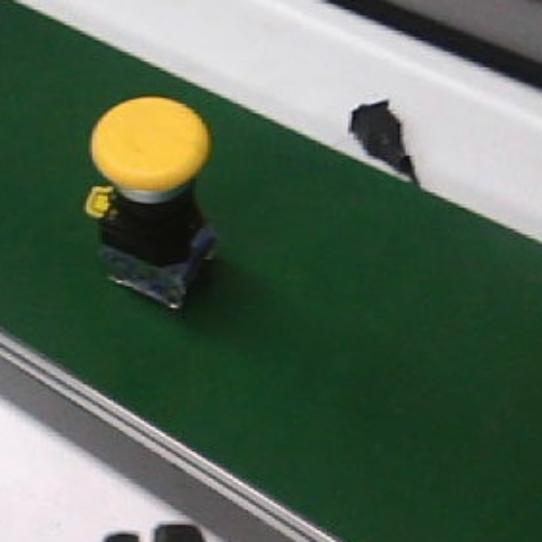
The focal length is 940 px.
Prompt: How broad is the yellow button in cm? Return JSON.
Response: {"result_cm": 3.6}

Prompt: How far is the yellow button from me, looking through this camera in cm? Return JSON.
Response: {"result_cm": 29.1}

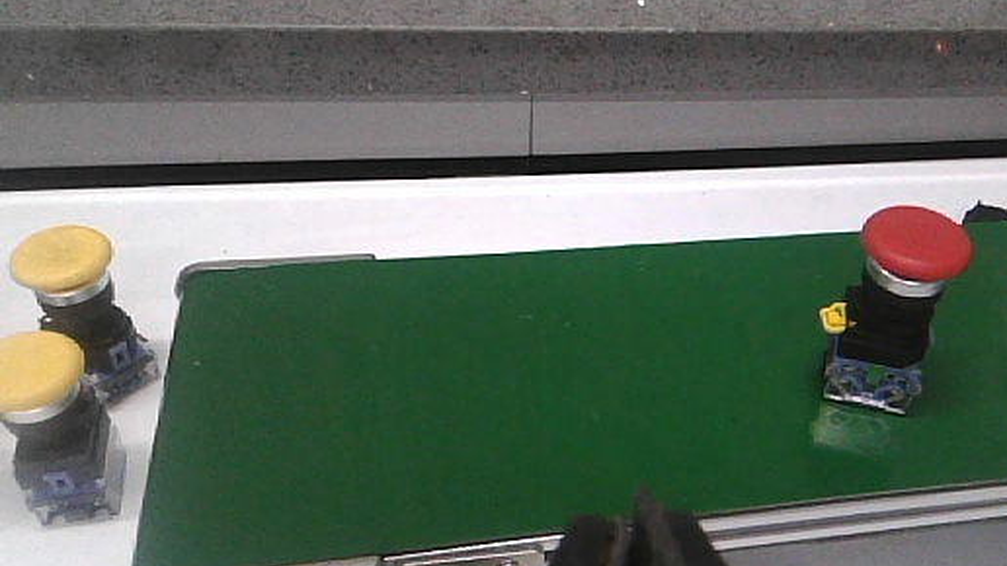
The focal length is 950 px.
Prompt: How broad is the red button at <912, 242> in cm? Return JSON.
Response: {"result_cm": 3.8}

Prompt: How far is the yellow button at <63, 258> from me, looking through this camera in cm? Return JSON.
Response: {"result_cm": 38.6}

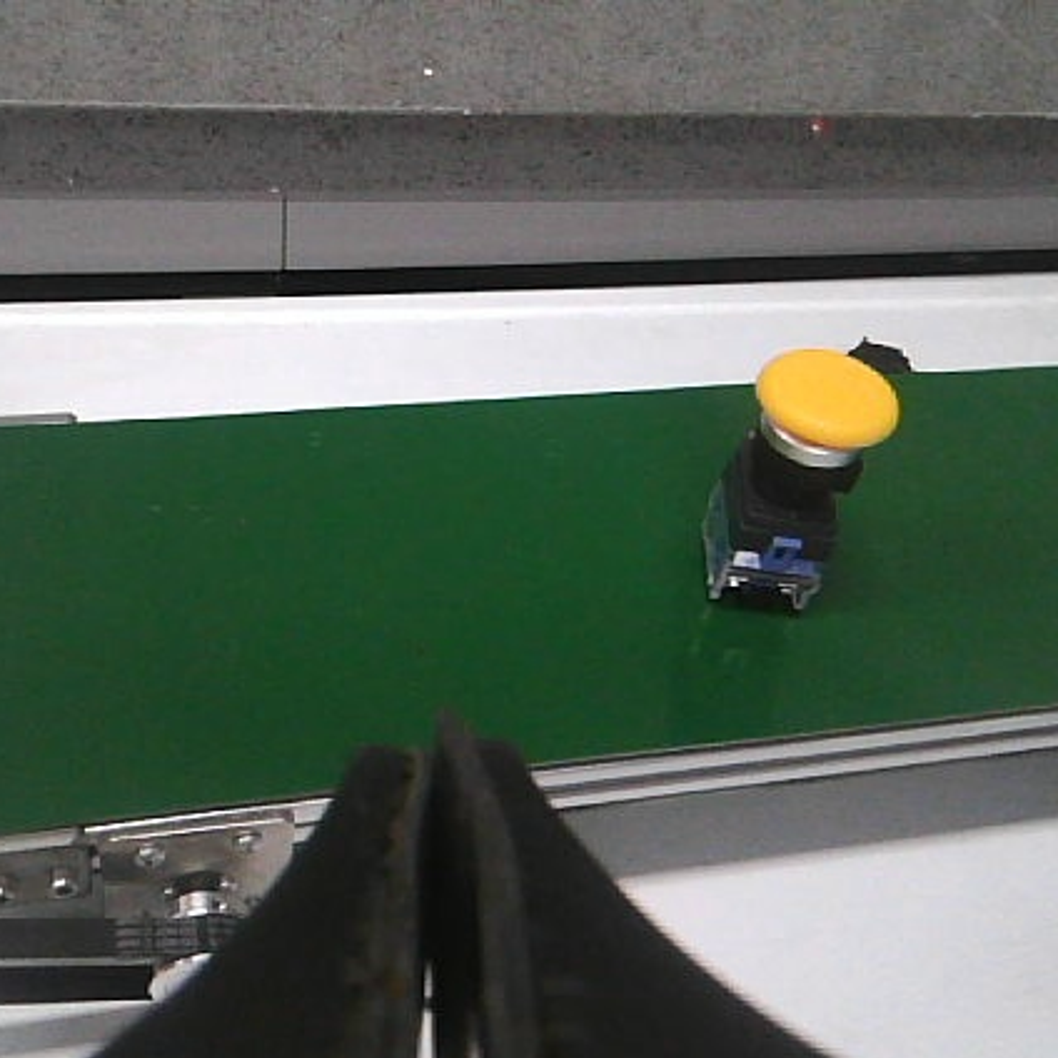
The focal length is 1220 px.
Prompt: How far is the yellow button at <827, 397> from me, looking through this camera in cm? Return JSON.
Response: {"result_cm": 33.6}

